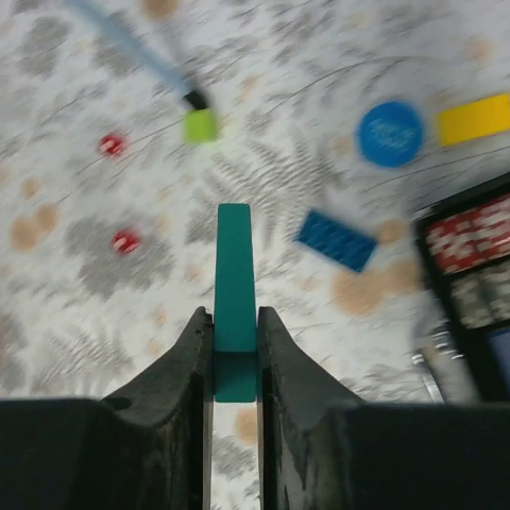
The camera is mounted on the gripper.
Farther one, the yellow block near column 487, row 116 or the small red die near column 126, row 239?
The small red die
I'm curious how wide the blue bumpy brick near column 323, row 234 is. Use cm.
2.9cm
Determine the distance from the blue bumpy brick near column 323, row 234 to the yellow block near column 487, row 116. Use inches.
5.8in
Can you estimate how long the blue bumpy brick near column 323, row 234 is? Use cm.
6.0cm
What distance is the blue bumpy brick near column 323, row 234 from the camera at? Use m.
0.385m
